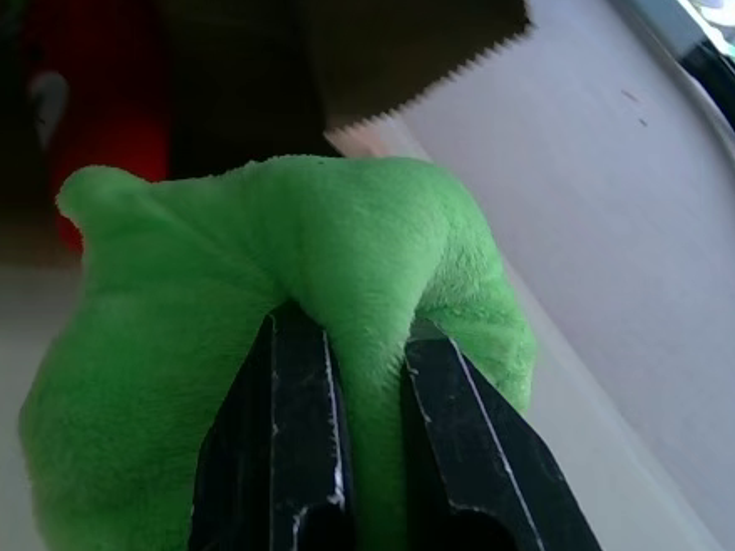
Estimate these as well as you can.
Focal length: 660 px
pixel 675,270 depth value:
12.8 inches
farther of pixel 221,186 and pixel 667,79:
pixel 667,79
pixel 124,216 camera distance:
4.3 inches
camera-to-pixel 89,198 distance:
4.4 inches
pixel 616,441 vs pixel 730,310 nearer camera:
pixel 616,441
